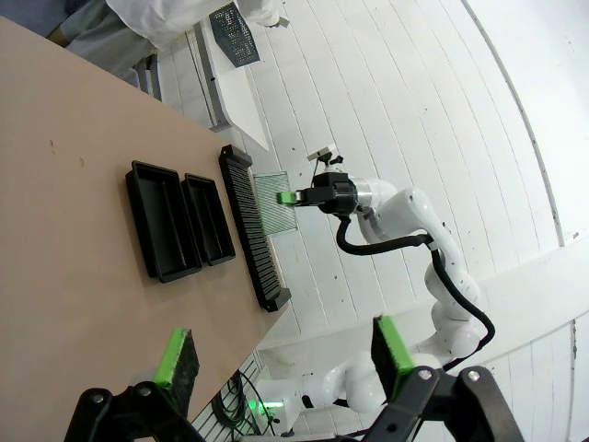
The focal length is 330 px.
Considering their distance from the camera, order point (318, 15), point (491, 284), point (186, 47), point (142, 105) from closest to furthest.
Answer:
point (142, 105) < point (491, 284) < point (318, 15) < point (186, 47)

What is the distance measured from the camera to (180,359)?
11.9 centimetres

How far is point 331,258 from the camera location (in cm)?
206.3

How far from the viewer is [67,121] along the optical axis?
364 millimetres

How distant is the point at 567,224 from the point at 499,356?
989 mm

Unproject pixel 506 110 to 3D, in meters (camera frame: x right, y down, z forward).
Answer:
(1.429, -0.767, 1.818)

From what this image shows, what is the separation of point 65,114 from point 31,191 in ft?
0.452

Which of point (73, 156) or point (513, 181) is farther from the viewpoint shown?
point (513, 181)

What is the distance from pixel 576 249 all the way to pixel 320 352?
184.1 centimetres

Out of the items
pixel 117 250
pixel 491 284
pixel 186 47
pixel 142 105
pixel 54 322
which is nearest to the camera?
pixel 54 322

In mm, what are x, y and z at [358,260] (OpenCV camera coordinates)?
(404, 213, 2024)

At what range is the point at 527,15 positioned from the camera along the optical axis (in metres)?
1.736

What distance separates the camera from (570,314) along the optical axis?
1545 mm

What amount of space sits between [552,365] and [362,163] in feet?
6.476

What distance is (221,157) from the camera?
0.907 metres

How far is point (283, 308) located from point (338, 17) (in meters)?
2.086

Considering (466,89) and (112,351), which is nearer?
(112,351)

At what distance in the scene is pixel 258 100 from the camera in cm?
223.3

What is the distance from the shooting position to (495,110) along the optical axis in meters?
1.839

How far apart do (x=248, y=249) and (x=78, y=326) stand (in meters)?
0.603

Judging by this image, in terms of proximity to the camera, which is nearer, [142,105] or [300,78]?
[142,105]

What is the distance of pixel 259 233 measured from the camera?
3.310 feet

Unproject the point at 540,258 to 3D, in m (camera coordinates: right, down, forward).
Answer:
(1.584, 0.209, 1.710)
